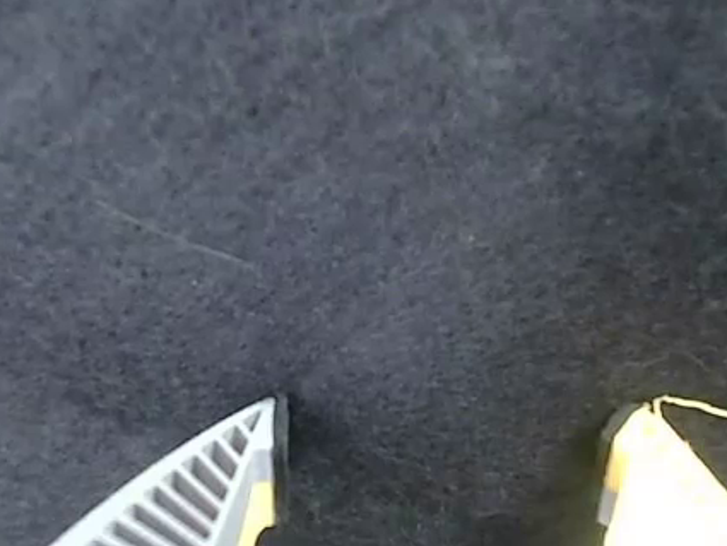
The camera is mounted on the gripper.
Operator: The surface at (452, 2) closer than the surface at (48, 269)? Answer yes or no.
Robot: yes
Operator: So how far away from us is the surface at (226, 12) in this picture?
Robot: approx. 12.2 cm
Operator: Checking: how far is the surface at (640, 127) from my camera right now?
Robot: approx. 12.3 cm
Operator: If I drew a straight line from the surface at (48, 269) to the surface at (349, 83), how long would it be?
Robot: approx. 6.5 cm
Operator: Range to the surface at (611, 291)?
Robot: approx. 12.9 cm
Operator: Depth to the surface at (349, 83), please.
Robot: approx. 12.3 cm
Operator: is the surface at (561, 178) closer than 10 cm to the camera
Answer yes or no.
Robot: no
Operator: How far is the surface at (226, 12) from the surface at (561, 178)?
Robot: approx. 5.9 cm
